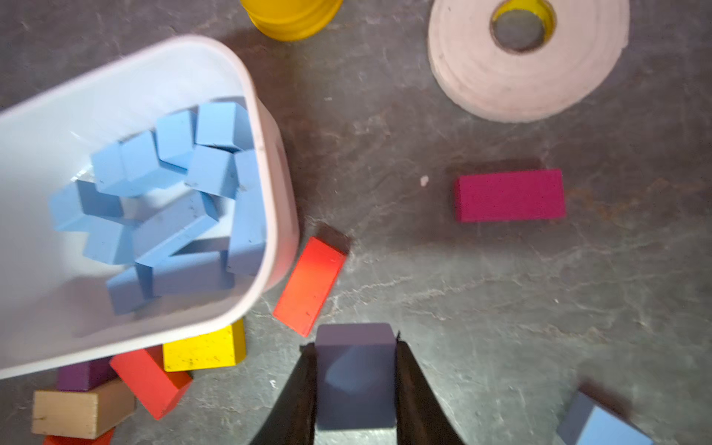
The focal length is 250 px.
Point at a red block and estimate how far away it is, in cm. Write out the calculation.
Pixel: (310, 284)
Endpoints: (289, 326), (329, 246)
Size in pixels = sqrt((329 - 289)^2 + (326 - 246)^2) = 89 px
Real size: about 6.0 cm
Depth = focal length * real size / size in pixels = 250 * 6.0 / 89 = 16.9 cm
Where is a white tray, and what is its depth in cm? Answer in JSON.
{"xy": [277, 215], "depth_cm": 13.3}
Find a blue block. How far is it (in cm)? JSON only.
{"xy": [357, 388], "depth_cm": 8.6}
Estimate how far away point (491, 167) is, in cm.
17.5
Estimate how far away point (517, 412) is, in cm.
16.0
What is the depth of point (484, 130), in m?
0.178
